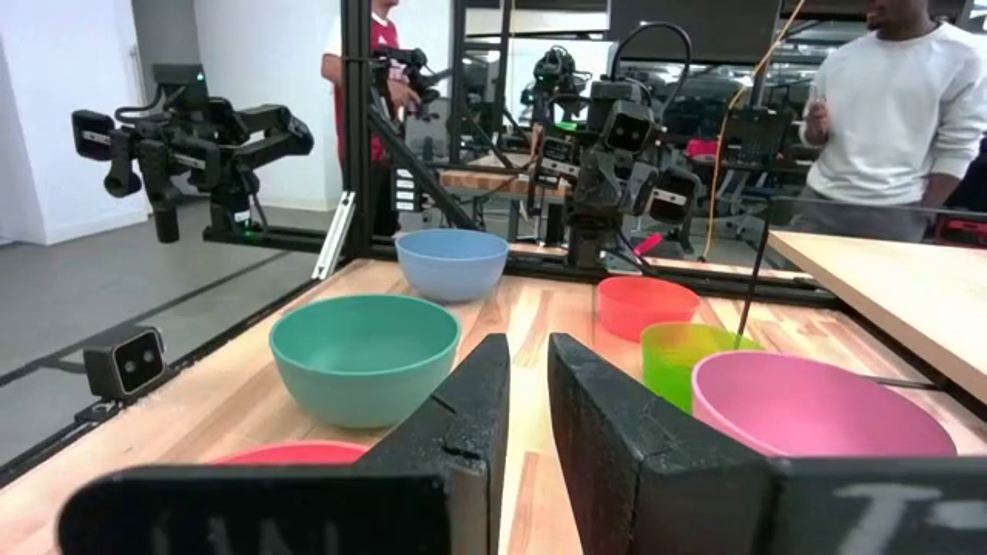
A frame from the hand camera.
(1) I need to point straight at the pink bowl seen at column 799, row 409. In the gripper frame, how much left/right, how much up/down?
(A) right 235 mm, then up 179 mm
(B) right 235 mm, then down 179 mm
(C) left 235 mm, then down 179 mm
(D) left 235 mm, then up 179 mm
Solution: B
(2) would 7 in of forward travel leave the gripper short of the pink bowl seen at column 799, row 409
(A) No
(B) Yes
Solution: B
